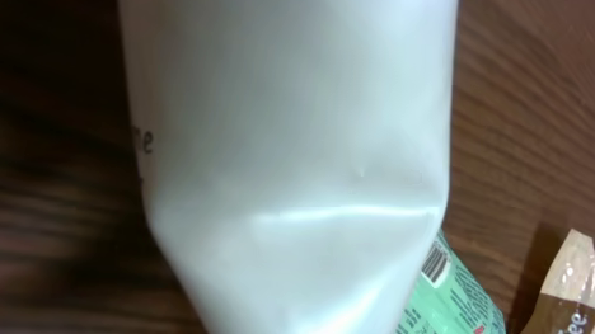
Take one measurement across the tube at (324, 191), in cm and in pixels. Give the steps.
Physical size: about 5.1 cm
Edges: (143, 191), (448, 191)
Size in pixels = 448 - 143 = 305 px
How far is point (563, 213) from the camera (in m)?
0.297
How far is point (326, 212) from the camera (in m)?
0.063
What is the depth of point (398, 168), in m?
0.068
